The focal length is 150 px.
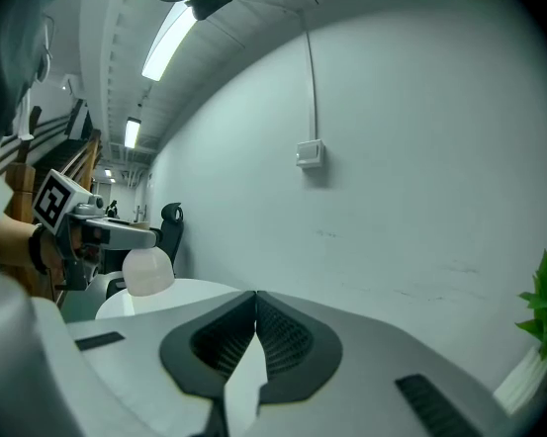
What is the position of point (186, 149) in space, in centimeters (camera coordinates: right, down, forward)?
(-88.7, -71.7, 131.9)

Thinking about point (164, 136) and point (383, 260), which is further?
point (164, 136)

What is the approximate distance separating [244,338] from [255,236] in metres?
0.57

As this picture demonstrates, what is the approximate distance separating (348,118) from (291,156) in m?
0.25

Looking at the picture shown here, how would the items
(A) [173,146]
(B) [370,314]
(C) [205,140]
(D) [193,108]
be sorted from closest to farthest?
(B) [370,314] → (C) [205,140] → (D) [193,108] → (A) [173,146]

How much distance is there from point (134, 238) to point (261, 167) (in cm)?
57.6

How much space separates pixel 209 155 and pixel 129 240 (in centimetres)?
99.9

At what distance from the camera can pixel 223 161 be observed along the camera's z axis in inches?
33.45

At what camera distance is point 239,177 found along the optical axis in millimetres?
738

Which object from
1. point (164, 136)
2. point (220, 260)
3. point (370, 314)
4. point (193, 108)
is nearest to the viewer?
point (370, 314)

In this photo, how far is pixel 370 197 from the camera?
1.273 ft

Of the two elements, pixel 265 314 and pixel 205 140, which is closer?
pixel 265 314

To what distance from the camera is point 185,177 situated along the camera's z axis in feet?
4.10

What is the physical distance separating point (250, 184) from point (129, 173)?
5.76 m

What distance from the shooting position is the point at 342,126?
1.431ft

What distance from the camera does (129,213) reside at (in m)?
3.93

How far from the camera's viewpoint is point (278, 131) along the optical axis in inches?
23.58

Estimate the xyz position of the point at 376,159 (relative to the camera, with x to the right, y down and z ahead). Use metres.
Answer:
(0.299, -0.169, 0.377)

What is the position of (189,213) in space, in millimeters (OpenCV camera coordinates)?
(-694, -47, 1129)

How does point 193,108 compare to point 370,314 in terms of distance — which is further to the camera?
point 193,108

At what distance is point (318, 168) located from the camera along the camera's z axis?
19.33 inches

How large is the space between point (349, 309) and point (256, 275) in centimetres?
39.2

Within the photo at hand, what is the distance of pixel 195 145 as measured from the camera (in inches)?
45.97
